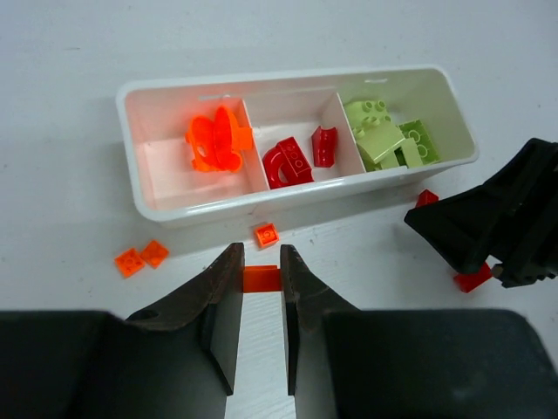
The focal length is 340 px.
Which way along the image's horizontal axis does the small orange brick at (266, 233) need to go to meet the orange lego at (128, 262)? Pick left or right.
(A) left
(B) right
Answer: A
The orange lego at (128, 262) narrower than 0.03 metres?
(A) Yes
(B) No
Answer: A
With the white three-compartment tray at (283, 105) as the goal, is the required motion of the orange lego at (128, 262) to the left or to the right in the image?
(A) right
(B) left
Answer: A
